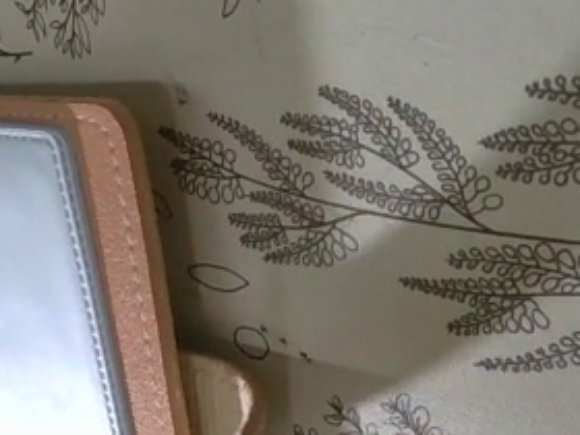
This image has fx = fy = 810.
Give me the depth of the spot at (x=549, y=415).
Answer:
The camera is 10.1 cm from the spot at (x=549, y=415).
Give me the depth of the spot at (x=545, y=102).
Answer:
The camera is 8.8 cm from the spot at (x=545, y=102).
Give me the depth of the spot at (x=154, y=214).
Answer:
The camera is 12.7 cm from the spot at (x=154, y=214).
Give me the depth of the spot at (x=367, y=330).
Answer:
The camera is 11.2 cm from the spot at (x=367, y=330).
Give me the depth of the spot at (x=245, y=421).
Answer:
The camera is 11.8 cm from the spot at (x=245, y=421).
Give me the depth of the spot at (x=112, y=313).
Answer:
The camera is 12.3 cm from the spot at (x=112, y=313).
